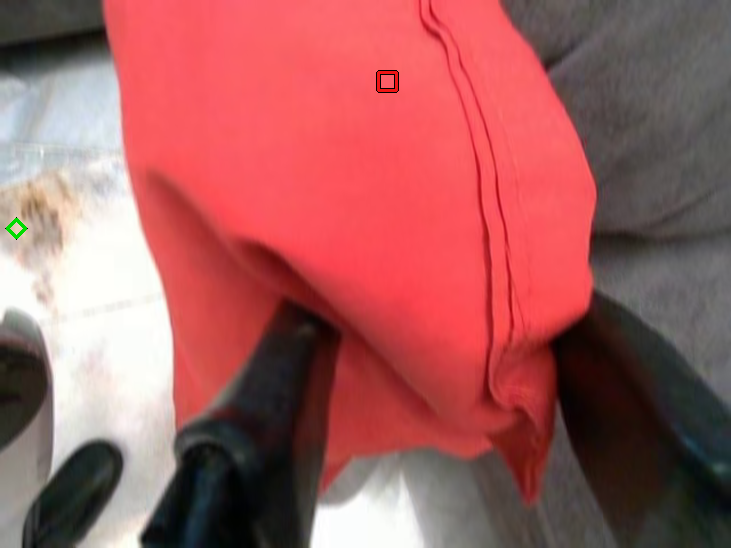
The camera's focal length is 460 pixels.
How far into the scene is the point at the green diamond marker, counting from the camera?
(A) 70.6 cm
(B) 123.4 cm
A
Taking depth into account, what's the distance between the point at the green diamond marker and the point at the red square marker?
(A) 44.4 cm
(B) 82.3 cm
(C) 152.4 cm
B
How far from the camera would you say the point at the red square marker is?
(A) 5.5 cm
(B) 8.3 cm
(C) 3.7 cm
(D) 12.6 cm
B
